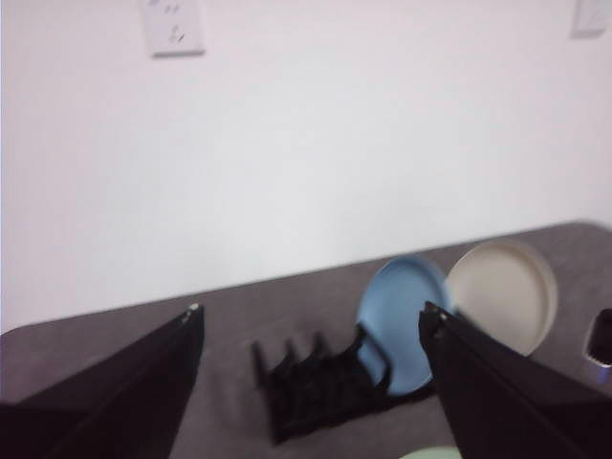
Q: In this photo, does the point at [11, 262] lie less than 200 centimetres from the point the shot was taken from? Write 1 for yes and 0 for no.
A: 1
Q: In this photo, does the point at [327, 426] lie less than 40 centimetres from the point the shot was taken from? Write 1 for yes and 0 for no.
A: 0
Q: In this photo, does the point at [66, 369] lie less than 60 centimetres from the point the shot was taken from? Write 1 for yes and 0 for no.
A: 0
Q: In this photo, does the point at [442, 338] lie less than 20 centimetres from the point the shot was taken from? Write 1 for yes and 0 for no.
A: 1
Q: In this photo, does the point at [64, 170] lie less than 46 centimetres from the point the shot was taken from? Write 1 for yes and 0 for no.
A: 0
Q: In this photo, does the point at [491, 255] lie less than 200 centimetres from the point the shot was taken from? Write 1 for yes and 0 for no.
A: 1
